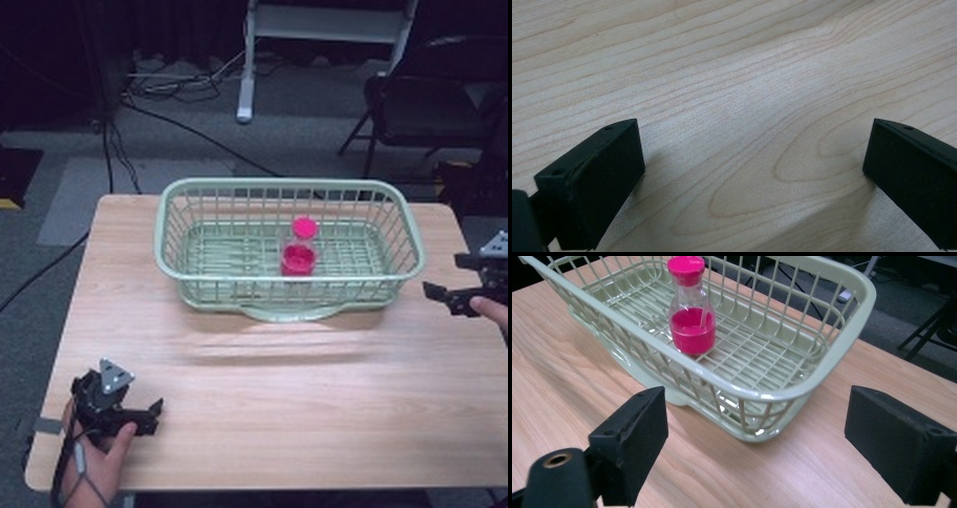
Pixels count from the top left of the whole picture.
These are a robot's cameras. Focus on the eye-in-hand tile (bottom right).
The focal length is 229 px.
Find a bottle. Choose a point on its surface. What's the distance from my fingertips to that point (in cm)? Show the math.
Where the fingertips would meet: at (752, 399), depth ≈ 11.2 cm
Bottle: at (691, 305), depth ≈ 28.4 cm
Forward = object depth - fingertip depth = 28.4 - 11.2 = 17.2 cm
Right of the fingertips ≈ -6.1 cm
Down from the fingertips ≈ -10.4 cm
Distance = √(forward² + right² + down²) = √(17.2² + (-6.1)² + (-10.4)²) = 21.0 cm
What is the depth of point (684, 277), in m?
0.25
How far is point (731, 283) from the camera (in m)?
0.48
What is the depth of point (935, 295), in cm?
161.5
